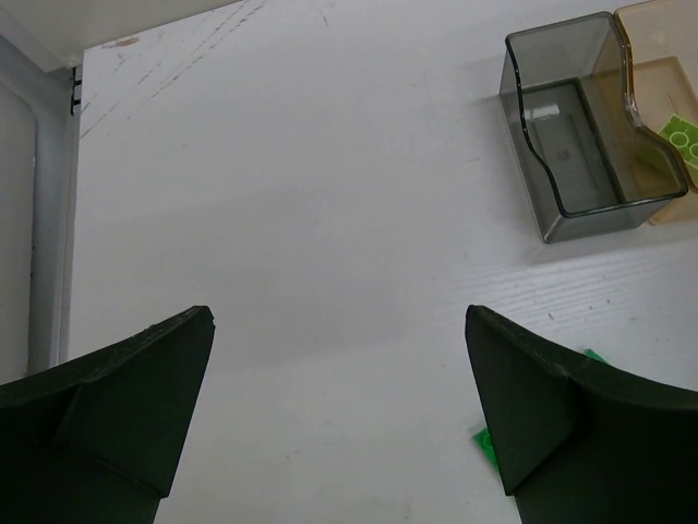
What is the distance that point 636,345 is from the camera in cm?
30.5

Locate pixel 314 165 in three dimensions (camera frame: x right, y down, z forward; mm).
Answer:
(-35, -96, 400)

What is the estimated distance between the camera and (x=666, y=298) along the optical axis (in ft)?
1.019

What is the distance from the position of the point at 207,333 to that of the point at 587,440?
4.70 inches

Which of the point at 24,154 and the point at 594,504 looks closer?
the point at 594,504

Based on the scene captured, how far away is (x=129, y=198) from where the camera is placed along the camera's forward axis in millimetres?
430

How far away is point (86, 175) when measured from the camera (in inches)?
17.74

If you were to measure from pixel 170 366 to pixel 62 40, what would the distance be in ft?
1.869

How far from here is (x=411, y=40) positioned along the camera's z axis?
0.424 meters

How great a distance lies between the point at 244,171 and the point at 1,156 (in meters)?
0.326

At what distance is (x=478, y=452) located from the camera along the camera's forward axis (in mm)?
303

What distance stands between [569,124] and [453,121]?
9.9 centimetres

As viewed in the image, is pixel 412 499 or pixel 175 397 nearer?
pixel 175 397

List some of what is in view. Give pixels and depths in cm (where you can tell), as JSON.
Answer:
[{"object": "grey bin", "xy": [589, 142], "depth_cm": 35.7}, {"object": "green lego", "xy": [483, 439]}]

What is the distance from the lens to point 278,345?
35.4 cm

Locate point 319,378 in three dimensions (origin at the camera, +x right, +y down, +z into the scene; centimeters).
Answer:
(-2.6, 8.7, 34.0)

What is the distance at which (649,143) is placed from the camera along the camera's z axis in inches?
11.72

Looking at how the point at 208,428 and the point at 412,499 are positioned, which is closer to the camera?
the point at 412,499
